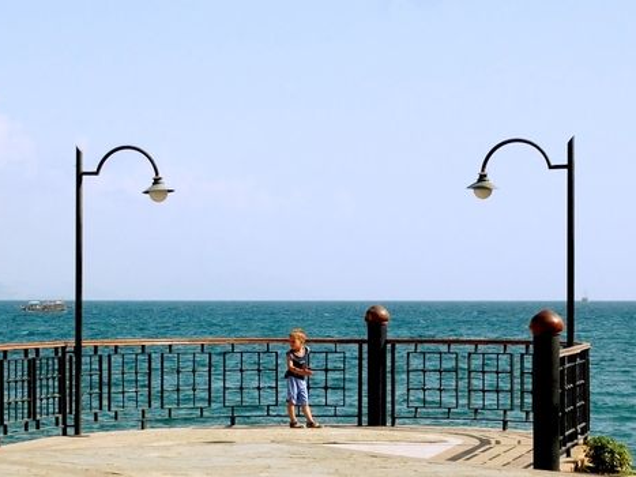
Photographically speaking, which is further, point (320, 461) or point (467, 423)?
point (467, 423)

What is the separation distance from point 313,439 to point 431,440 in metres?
1.37

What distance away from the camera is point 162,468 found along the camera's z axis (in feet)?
39.0

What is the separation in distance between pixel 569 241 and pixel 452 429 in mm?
2911

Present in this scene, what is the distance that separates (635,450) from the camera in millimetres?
35513

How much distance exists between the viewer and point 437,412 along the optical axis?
40238 mm

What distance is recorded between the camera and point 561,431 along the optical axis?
1379cm

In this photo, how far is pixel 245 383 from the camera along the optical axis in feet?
173

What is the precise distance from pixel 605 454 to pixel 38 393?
24.4 feet

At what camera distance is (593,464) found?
14.0m

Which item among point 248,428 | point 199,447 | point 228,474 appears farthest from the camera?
point 248,428

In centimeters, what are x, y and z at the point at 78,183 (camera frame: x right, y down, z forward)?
(-298, -69, 1641)

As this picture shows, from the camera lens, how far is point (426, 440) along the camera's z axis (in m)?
15.5

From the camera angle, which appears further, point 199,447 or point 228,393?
point 228,393

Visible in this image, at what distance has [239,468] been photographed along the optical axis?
11.9 metres

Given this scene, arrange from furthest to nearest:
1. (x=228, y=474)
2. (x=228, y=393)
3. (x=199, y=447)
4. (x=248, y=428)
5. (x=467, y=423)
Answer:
(x=228, y=393), (x=467, y=423), (x=248, y=428), (x=199, y=447), (x=228, y=474)

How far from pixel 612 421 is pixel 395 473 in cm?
3286

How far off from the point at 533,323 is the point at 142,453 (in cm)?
408

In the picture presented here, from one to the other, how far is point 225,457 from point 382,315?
4676 mm

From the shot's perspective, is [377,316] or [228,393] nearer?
[377,316]

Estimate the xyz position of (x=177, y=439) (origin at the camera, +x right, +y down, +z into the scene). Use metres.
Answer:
(-1.64, 2.35, 15.46)

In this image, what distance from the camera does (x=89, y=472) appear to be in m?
11.3

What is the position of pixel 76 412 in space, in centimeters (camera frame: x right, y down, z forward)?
(-295, 212, 1613)
